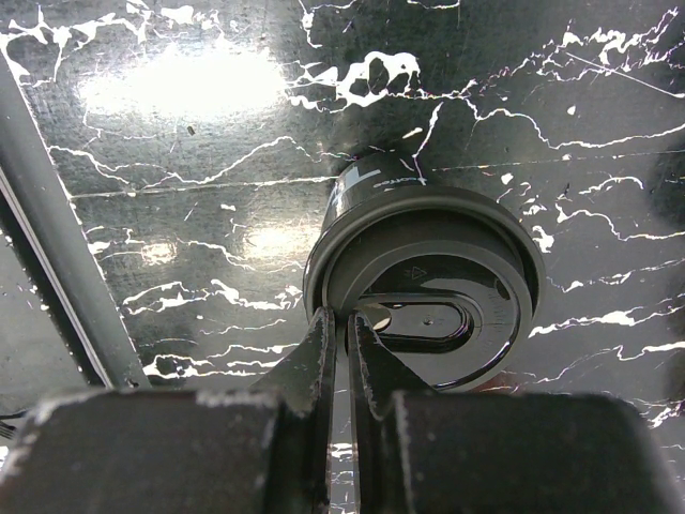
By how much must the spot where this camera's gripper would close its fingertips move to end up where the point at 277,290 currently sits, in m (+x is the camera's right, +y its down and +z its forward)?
(-0.044, 0.000, 0.133)

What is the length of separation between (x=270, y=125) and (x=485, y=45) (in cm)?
11.9

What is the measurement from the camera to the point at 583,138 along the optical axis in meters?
0.24

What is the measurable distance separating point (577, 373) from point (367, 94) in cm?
28.0

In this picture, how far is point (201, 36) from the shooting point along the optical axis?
0.664 ft

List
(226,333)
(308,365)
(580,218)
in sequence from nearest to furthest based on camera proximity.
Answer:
(308,365)
(580,218)
(226,333)

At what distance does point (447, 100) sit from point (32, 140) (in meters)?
0.23

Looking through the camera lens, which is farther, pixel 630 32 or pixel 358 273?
pixel 630 32

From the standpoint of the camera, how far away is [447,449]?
32 mm

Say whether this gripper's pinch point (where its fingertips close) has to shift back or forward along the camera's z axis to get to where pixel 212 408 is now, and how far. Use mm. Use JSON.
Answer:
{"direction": "back", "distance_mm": 115}

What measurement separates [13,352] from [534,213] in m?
0.37

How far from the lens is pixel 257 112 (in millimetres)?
223

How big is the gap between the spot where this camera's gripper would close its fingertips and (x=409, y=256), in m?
0.04

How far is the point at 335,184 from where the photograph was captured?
0.740 feet

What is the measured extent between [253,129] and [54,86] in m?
0.10

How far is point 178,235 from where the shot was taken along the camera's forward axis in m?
0.26

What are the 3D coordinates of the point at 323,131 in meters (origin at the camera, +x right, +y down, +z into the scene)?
(-0.013, -0.071, 0.229)

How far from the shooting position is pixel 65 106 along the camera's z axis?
0.705 ft

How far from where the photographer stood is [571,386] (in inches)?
13.73

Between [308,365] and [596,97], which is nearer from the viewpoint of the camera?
[308,365]

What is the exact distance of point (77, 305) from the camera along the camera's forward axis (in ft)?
0.93

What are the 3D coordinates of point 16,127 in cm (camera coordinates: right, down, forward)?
(-17.5, -7.1, 22.0)

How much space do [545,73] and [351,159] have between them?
112 mm

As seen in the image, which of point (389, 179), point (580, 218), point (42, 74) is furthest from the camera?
point (580, 218)

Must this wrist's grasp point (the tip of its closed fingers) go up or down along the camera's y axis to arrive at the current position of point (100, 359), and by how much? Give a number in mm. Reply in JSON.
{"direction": "down", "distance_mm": 54}

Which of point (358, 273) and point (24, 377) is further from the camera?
point (24, 377)

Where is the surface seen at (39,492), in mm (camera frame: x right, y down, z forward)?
(-22, 17, 30)
